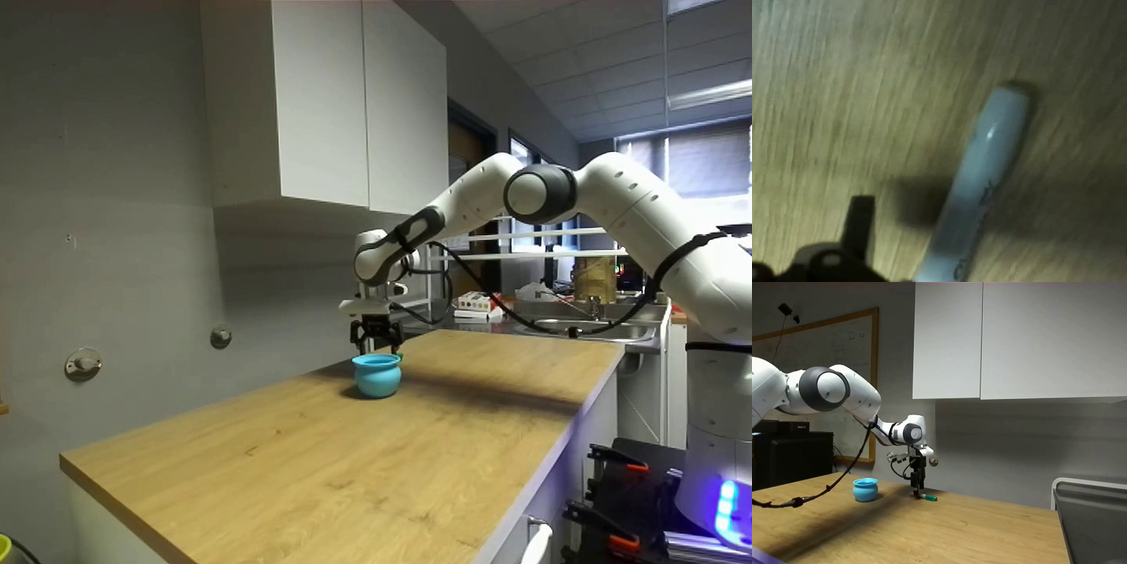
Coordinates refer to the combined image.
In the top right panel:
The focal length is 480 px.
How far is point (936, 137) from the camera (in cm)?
16.3
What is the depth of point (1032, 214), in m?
0.176
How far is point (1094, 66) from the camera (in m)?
0.152
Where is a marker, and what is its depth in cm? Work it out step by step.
Location: (974, 196)
Edges: (952, 183), (993, 199)
Apparent size = √((993 - 952)² + (199 - 183)²) = 44 px
Actual size ≈ 1.6 cm
Distance = focal length · actual size / apparent size = 480 · 1.6 / 44 = 17.5 cm
